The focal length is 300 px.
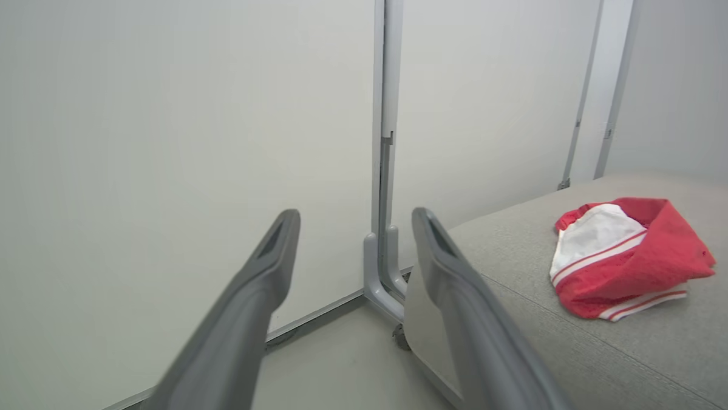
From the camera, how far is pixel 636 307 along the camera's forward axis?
33.3 cm

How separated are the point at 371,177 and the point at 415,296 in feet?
1.002

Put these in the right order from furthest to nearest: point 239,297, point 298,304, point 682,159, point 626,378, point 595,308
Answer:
point 682,159, point 298,304, point 595,308, point 626,378, point 239,297

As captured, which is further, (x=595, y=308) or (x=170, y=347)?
(x=170, y=347)

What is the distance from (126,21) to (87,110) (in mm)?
134

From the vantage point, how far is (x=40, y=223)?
1.284 feet

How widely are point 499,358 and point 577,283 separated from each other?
1.264ft

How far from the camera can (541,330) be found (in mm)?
365

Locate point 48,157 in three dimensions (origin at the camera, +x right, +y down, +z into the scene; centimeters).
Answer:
(-42.5, -6.4, 37.8)

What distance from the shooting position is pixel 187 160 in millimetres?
482

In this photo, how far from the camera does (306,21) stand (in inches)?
20.78

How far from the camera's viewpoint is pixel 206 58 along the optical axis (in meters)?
0.454

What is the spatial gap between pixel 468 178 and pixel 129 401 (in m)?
0.997

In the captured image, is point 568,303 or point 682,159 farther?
point 682,159

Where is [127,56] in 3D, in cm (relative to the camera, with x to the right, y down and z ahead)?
(-33.2, -20.8, 39.6)

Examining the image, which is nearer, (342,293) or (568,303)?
(568,303)

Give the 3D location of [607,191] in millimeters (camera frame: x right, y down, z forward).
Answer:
(636, -36, 754)

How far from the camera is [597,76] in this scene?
1.203 metres

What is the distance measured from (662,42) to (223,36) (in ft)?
4.758

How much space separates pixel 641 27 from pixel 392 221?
1.226 meters

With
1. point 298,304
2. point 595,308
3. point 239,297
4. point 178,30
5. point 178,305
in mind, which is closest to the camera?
point 239,297

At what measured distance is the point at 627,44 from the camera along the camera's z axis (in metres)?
1.086

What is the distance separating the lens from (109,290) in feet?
1.530
